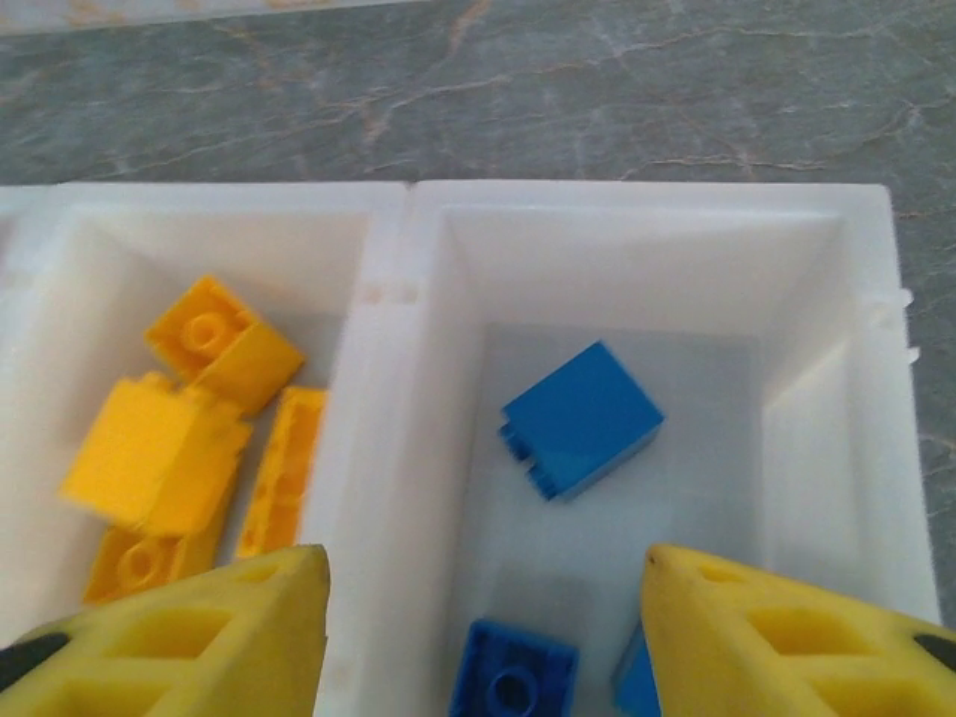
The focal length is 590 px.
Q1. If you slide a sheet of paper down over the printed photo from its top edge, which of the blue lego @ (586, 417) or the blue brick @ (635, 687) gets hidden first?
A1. the blue lego

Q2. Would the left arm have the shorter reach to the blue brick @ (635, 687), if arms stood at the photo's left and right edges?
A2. no

